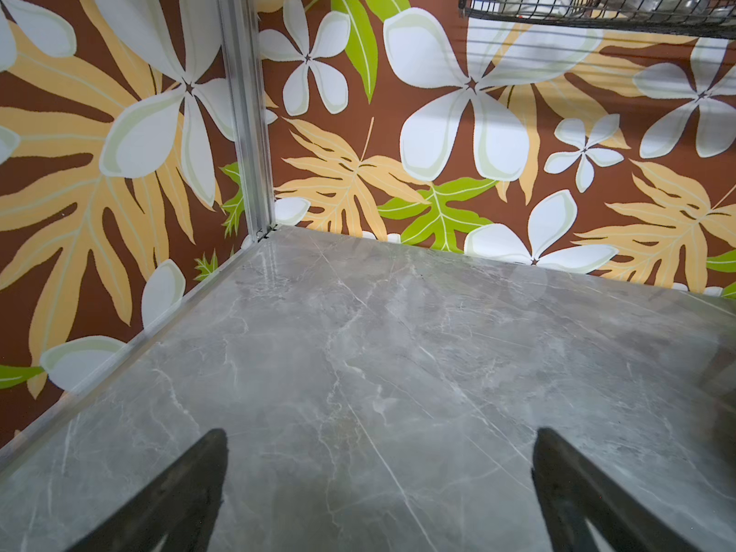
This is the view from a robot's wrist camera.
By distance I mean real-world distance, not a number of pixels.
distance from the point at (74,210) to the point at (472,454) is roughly 0.386 metres
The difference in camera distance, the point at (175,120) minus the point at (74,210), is 0.087 metres.
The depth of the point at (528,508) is 0.204 metres.
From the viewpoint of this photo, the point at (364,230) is 0.551 metres away.
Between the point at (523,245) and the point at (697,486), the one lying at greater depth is the point at (523,245).
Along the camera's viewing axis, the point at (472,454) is 0.232 metres out.
